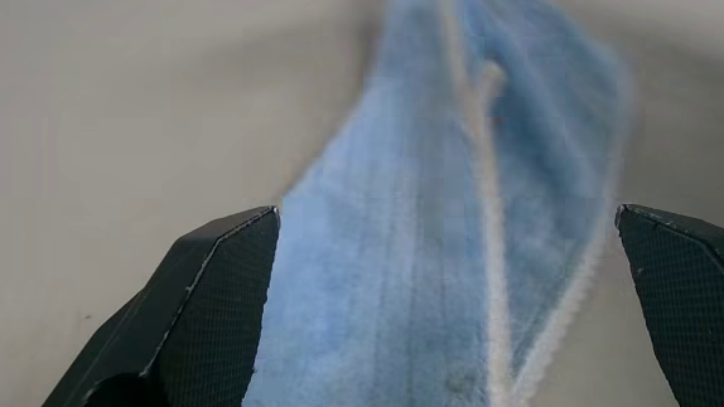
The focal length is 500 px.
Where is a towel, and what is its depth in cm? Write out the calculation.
Position in the image: (444, 224)
Opposite edges: (308, 170), (589, 277)
Span in pixels = √((589 - 308)² + (277 - 170)²) = 301 px
True span ≈ 12.9 cm
Distance = focal length × true span / span in pixels = 500 × 12.9 / 301 = 21.4 cm
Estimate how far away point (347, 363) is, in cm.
15.6
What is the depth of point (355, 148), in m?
0.238
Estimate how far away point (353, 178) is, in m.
0.222
